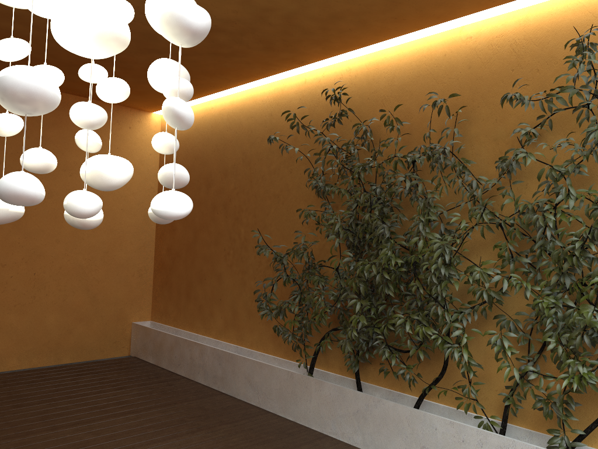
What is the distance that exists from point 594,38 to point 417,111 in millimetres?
1198

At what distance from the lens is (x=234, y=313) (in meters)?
5.25

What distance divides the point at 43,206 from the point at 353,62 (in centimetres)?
366

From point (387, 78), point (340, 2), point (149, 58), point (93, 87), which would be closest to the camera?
point (340, 2)

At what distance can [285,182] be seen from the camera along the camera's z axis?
189 inches

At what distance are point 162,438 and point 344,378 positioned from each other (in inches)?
56.8

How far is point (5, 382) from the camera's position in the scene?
194 inches

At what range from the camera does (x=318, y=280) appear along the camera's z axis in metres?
3.84

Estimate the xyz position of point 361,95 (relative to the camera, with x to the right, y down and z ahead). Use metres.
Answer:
(0.50, -1.05, 4.20)

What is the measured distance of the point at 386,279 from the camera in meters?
3.40

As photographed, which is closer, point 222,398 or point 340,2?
point 340,2

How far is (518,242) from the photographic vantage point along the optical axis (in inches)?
127

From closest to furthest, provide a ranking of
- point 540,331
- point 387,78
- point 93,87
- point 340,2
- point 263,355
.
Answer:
1. point 540,331
2. point 340,2
3. point 387,78
4. point 263,355
5. point 93,87

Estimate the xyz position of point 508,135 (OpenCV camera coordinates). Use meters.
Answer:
(1.34, -0.57, 3.30)

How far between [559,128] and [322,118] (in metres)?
1.99

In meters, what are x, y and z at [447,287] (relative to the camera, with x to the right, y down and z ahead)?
(0.87, 0.37, 3.03)

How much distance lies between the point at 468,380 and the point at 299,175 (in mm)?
2278

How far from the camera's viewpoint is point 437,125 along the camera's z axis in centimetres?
367

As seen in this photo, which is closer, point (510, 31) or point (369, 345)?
point (510, 31)

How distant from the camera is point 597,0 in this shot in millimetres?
2962

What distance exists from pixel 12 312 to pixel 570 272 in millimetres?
5187

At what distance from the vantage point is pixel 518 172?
10.6ft
